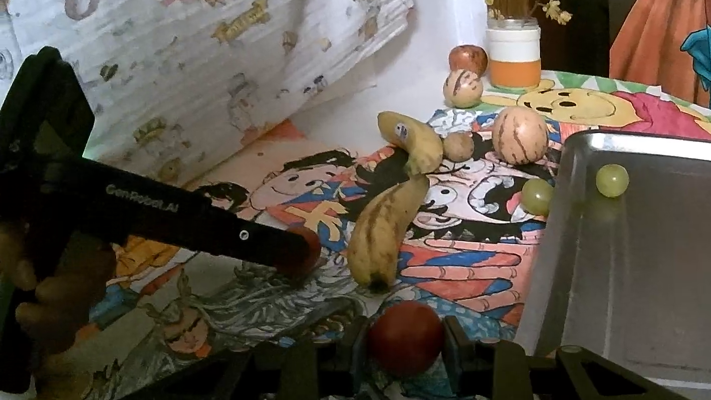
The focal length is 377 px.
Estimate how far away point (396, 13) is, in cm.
46.7
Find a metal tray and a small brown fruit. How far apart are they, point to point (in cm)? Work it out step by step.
Metal tray: at (677, 291), depth: about 17.0 cm
Small brown fruit: at (459, 146), depth: about 32.2 cm
Offset across the image: about 15.4 cm
Depth offset = 32.2 - 17.0 = 15.2 cm
Distance = sqrt(offset across the image^2 + depth offset^2) = sqrt(15.4^2 + 15.2^2) = 21.6 cm
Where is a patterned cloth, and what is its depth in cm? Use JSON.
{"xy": [201, 15], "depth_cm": 27.4}
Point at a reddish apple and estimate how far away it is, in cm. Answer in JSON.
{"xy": [467, 60], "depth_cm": 56.0}
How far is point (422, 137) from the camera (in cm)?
31.8
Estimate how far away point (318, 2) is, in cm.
38.3
